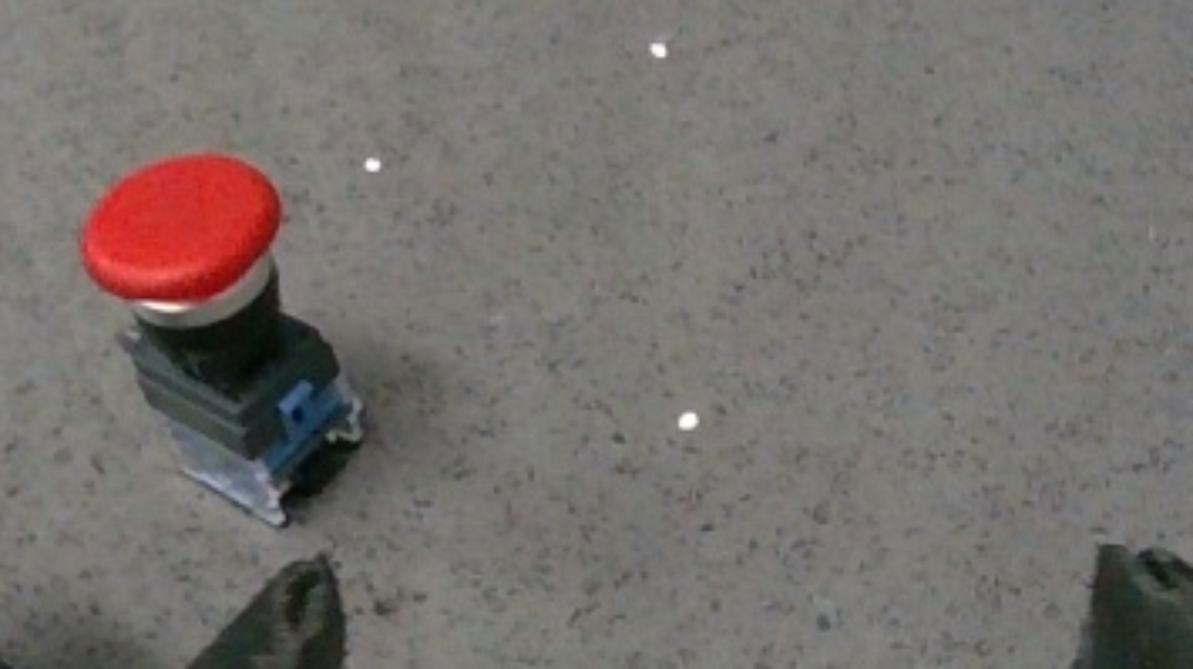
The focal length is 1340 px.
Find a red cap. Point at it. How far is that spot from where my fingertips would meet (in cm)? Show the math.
Where the fingertips would meet: pixel (667, 595), depth ≈ 10.0 cm
Red cap: pixel (183, 226), depth ≈ 25.0 cm
Forward = object depth - fingertip depth = 25.0 - 10.0 = 15.0 cm
Right of the fingertips ≈ -7.9 cm
Down from the fingertips ≈ -3.5 cm
Distance = sqrt(forward^2 + right^2 + down^2) = sqrt(15.0^2 + (-7.9)^2 + (-3.5)^2) = 17.3 cm
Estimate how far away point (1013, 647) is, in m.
0.263
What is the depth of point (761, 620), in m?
0.272
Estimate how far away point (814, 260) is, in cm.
34.4
